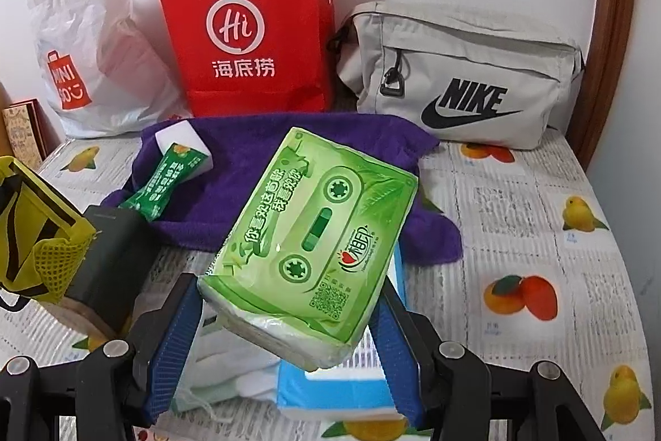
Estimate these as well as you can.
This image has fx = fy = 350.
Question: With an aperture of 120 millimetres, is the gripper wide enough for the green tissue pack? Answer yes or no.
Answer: Yes.

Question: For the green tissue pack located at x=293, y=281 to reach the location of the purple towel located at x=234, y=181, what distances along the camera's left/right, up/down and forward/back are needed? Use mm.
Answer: left: 64; up: 41; forward: 322

